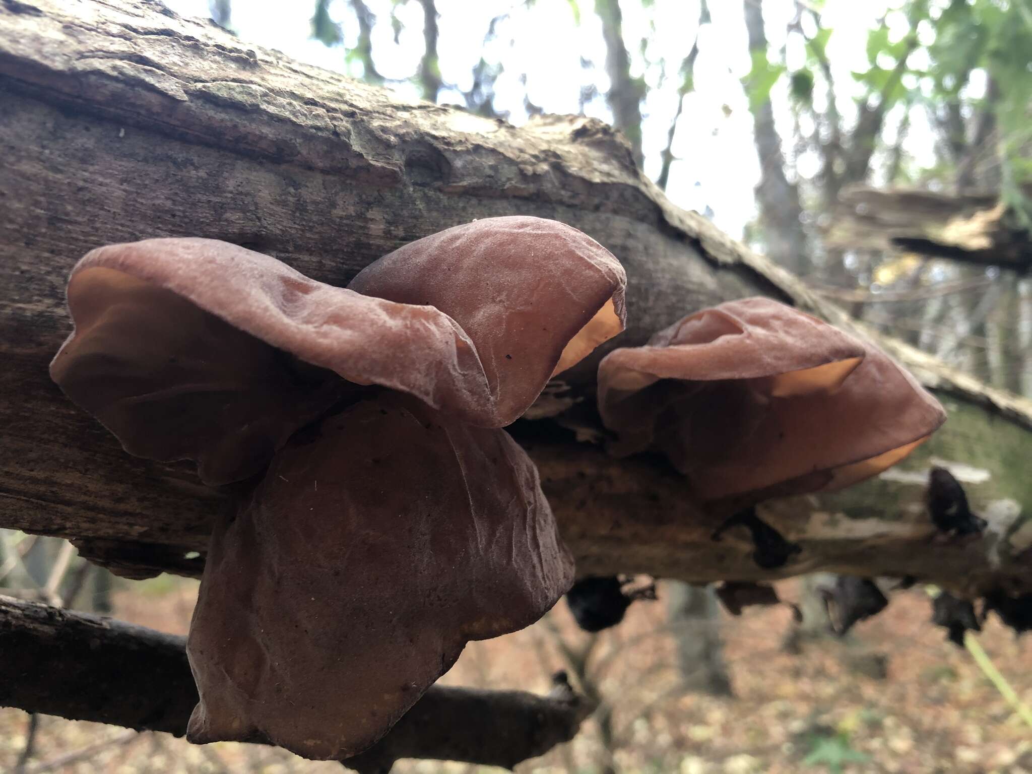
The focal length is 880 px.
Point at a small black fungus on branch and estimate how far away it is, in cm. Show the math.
Pixel: (603, 600)
Edge pixels: (570, 609), (654, 589)
Apparent size = √((654 − 570)² + (609 − 589)²) = 86 px
True size ≈ 1.8 cm
Distance from the camera = focal length × true size / apparent size = 880 × 1.8 / 86 = 18.4 cm
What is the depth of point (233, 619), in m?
0.113
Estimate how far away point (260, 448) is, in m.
0.121
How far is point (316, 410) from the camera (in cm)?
11.9
